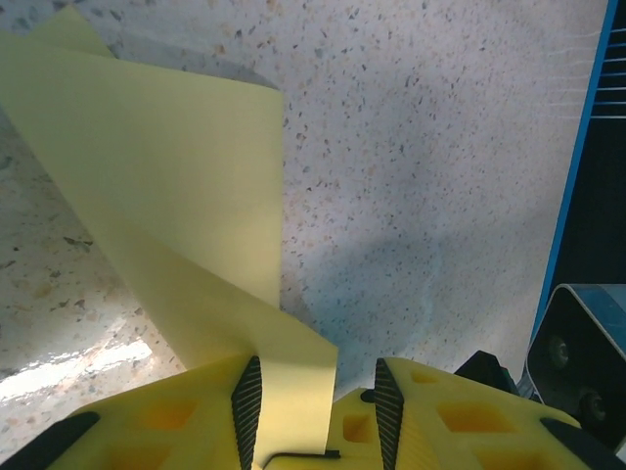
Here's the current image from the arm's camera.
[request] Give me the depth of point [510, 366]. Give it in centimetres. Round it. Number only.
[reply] 48
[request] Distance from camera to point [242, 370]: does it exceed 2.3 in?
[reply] Yes
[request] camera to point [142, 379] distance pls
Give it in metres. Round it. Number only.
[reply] 0.12
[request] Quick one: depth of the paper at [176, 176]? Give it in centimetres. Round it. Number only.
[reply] 11
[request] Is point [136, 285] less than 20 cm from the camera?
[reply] Yes
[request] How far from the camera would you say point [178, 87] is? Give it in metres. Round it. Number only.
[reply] 0.10
